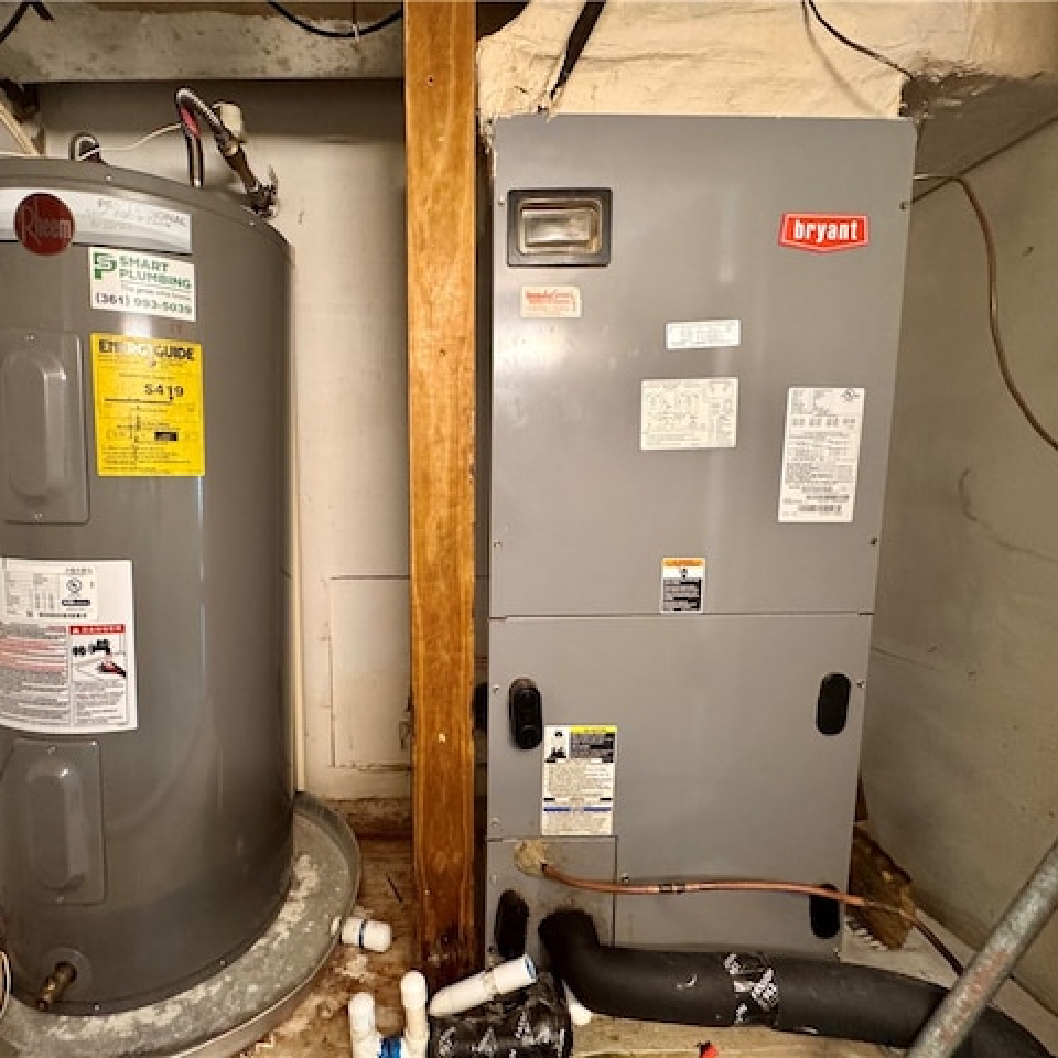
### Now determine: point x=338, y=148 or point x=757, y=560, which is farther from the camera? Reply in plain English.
Of point x=338, y=148 and point x=757, y=560, the camera is farther from point x=338, y=148.

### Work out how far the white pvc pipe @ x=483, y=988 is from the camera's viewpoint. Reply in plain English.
The estimated depth of the white pvc pipe @ x=483, y=988 from the camera is 36.7 inches.

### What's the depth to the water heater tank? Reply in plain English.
Relative to the camera, the water heater tank sits at a depth of 35.5 inches.

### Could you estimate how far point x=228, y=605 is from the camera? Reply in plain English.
Looking through the camera, point x=228, y=605 is about 38.9 inches away.

